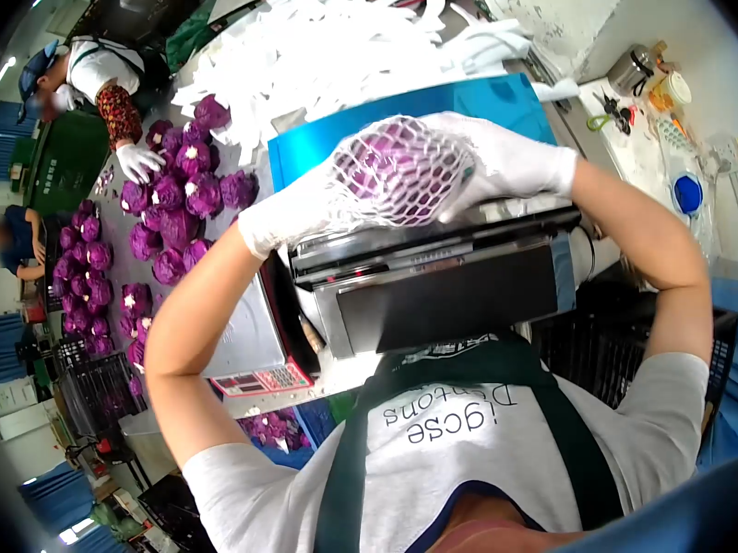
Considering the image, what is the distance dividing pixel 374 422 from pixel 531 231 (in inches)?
14.83

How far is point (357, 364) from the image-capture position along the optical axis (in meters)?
0.679

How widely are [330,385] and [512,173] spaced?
2.027 feet

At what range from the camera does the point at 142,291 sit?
2.350ft

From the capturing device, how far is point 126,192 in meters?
0.562

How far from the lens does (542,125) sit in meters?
0.352

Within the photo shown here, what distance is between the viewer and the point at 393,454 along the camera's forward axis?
0.208 meters

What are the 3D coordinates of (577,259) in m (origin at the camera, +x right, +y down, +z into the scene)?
(0.461, -0.038, 0.503)

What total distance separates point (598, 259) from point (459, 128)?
1.564 feet

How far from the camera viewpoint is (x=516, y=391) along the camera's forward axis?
226 mm

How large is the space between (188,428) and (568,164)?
0.401 metres

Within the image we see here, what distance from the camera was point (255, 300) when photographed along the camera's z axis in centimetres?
55.5

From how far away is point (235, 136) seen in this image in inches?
25.10

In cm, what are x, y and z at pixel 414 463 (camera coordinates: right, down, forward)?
(3.7, 15.5, 19.6)

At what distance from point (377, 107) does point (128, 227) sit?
1.040 meters

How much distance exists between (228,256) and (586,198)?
315 mm

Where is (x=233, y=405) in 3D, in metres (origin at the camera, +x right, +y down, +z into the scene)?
(-0.411, 0.390, 0.725)

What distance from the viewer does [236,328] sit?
22.37 inches
